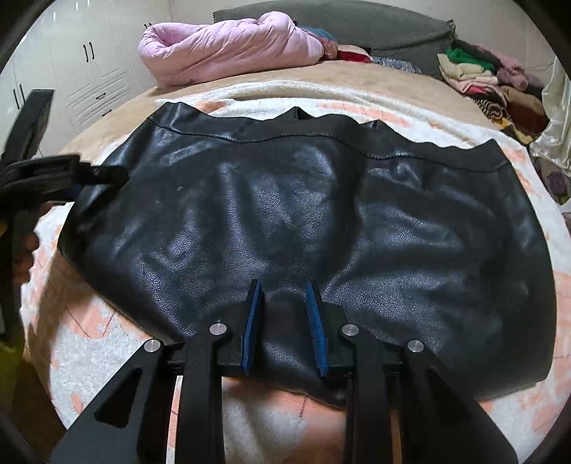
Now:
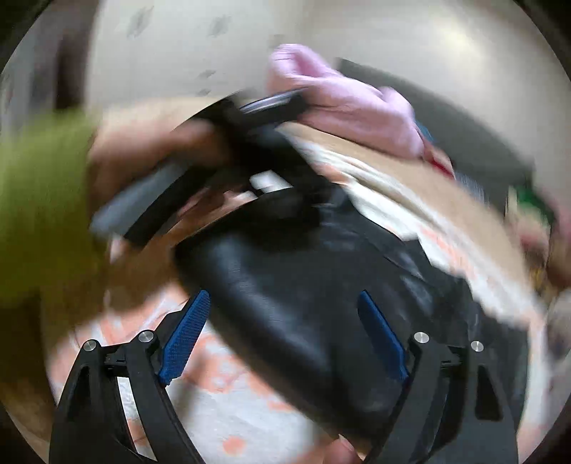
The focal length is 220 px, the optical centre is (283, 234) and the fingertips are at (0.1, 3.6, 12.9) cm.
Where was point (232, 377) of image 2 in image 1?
[109, 320]
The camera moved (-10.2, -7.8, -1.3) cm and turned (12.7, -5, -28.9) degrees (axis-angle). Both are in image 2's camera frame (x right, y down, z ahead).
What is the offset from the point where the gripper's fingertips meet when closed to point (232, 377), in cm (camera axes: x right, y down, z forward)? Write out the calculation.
Same point in image 1: (109, 320)
Lens distortion: too large to triangulate
Depth ≈ 14.0 cm
Right of the camera ≈ -4.0 cm
Down from the camera ≈ 11.1 cm
From the fingertips = (right, down, depth) - fingertips = (-4.0, 11.1, 14.0) - (0.1, 3.6, 12.9) = (-4.1, 7.5, 1.1) cm
Between the fingers? no
